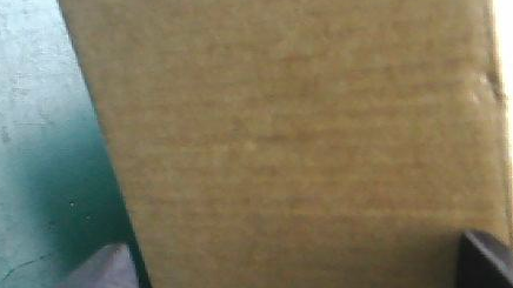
Q: the depth at the box at (314, 52)?
A: Roughly 4.7 inches
Q: Say the move that gets the fingers lined up with the box at (314, 52).
A: Right: 0.1 inches and up: 1.8 inches
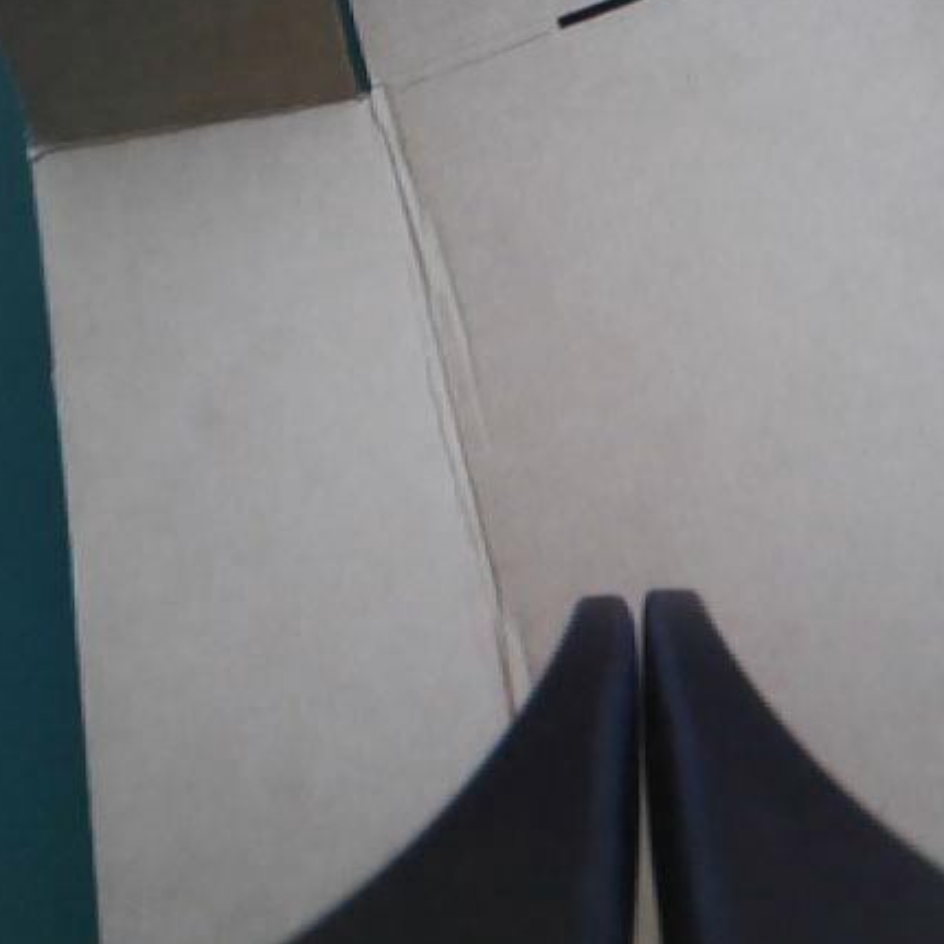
Q: the depth at the narrow dark slit at (598, 9)?
A: Roughly 12.5 inches
Q: Say the move that gets the fingers lined up with the teal-green cover at (12, 848).
A: Left: 6.0 inches and down: 5.1 inches
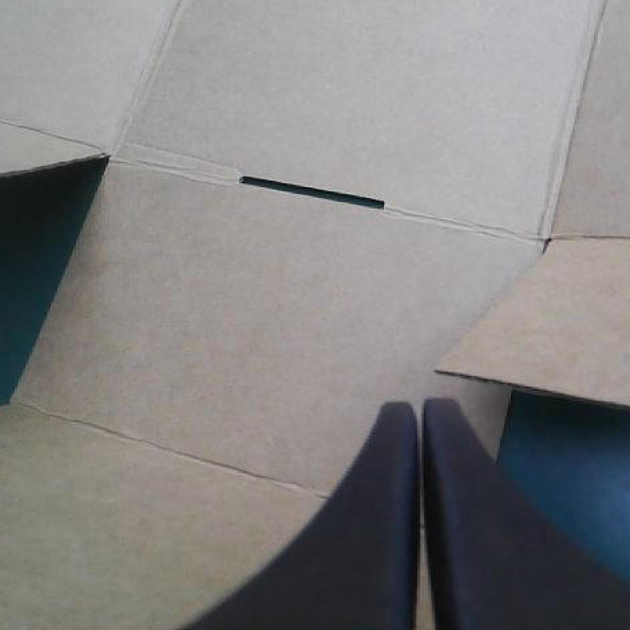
Q: the depth at the narrow dark slit at (332, 195)?
A: Roughly 9.4 inches
Q: Say the move that gets the fingers lined up with the narrow dark slit at (332, 195).
A: Left: 1.1 inches and up: 0.6 inches
